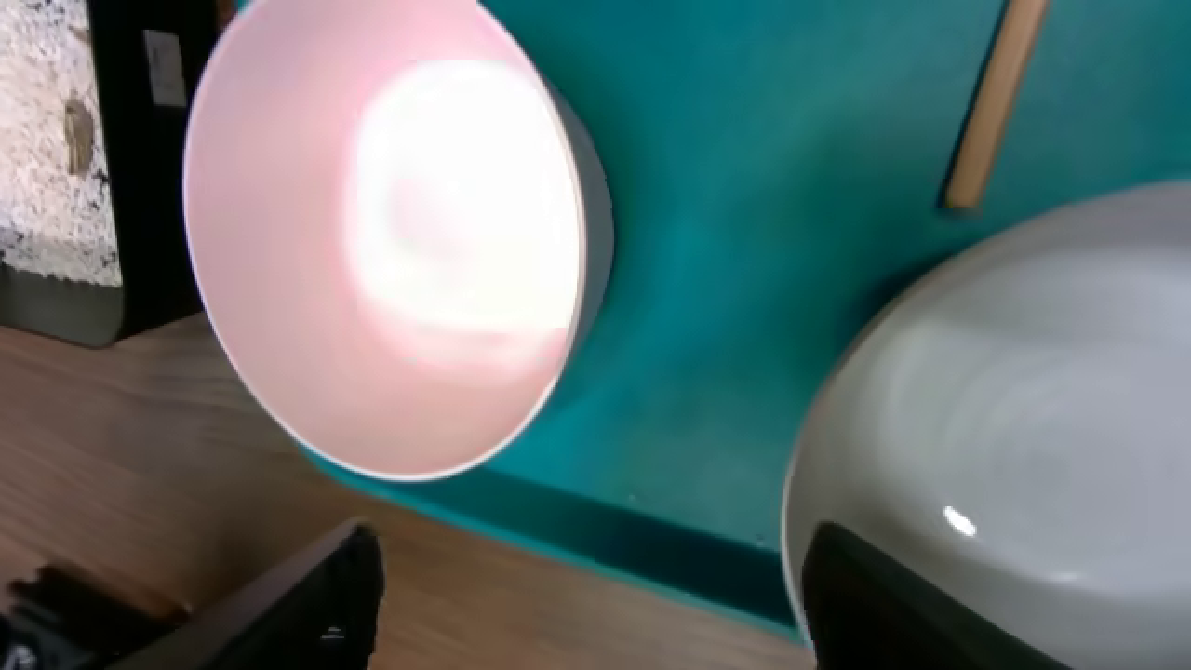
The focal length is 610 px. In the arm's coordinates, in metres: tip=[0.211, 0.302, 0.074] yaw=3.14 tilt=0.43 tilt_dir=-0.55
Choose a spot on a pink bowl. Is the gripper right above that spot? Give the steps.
Pink bowl: at (389, 242)
Spot straight below the gripper: (697, 399)
Offset right in the picture ≈ -0.101 m
Offset up in the picture ≈ 0.041 m
Picture right, in the arm's axes = (cos(yaw), sin(yaw)) = (cos(3.14), sin(3.14)) = (-1.000, 0.002)
Picture up, in the arm's axes = (-sin(yaw), cos(yaw)) = (-0.002, -1.000)
Move = offset right · picture right + offset up · picture up = -0.101 · (-1.000, 0.002) + 0.041 · (-0.002, -1.000) = (0.101, -0.041) m
Goal = tip + move = (0.211, 0.302) + (0.101, -0.041) = (0.312, 0.261) m
Distance to move = √(0.101² + (-0.041)²) = 0.109 m
Lined up (within 0.02 m)? 0.109 ≥ 0.02, so no
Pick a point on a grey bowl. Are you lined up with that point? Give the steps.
Grey bowl: at (1007, 428)
Spot straight below the gripper: (697, 399)
Offset right in the picture ≈ 0.074 m
Offset up in the picture ≈ 0.003 m
Picture right, in the arm's axes = (cos(yaw), sin(yaw)) = (cos(3.14), sin(3.14)) = (-1.000, 0.002)
Picture up, in the arm's axes = (-sin(yaw), cos(yaw)) = (-0.002, -1.000)
Move = offset right · picture right + offset up · picture up = 0.074 · (-1.000, 0.002) + 0.003 · (-0.002, -1.000) = (-0.074, -0.003) m
Goal = tip + move = (0.211, 0.302) + (-0.074, -0.003) = (0.137, 0.299) m
Distance to move = √((-0.074)² + (-0.003)²) = 0.074 m
Lined up (within 0.02 m)? 0.074 ≥ 0.02, so no
